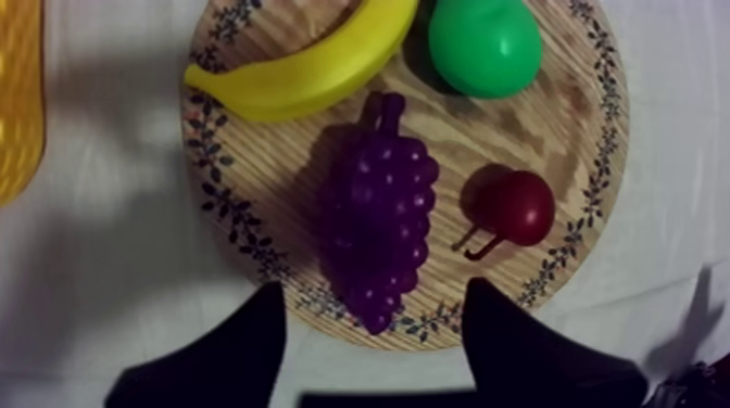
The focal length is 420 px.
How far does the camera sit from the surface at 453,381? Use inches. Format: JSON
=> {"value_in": 12.2}
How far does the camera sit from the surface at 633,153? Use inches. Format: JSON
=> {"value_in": 12.3}
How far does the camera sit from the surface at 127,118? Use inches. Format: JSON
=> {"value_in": 9.0}
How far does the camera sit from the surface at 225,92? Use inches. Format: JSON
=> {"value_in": 8.3}
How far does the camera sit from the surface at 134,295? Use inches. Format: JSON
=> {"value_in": 9.7}
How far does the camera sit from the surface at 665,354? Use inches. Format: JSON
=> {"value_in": 14.9}
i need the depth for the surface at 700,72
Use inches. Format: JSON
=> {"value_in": 12.6}
